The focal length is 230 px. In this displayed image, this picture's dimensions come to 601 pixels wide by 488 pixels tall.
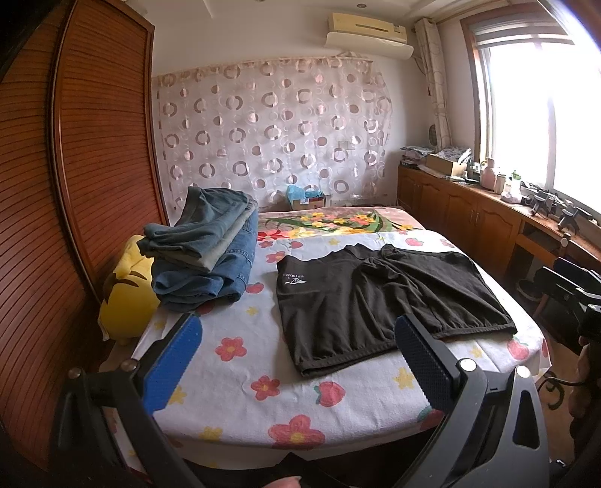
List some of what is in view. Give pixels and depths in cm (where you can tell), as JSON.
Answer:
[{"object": "wooden wardrobe", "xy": [75, 188]}, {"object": "yellow plush", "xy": [124, 297], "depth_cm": 47.1}, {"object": "wooden counter", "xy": [488, 210], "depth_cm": 112.6}]

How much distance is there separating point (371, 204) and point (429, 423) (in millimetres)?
2300

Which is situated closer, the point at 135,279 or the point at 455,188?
the point at 135,279

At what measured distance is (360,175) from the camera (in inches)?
84.85

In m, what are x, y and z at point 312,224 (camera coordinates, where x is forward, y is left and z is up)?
(1.410, -0.085, 0.151)

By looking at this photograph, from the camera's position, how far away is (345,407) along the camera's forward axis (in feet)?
0.68

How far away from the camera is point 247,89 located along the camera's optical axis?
1.69m

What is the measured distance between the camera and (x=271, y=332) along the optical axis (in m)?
0.32

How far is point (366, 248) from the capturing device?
0.52m

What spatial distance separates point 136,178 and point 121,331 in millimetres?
781

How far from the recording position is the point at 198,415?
0.627 feet

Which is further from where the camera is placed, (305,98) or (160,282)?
(305,98)

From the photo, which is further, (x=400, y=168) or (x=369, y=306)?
(x=400, y=168)

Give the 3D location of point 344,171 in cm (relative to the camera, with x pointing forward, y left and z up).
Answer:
(214.1, -44.7, 75.9)

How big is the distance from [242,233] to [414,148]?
2.15 meters

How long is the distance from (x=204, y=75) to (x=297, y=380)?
236.3cm

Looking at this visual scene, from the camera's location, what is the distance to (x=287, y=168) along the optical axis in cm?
209.6

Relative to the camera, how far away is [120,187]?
0.76 meters
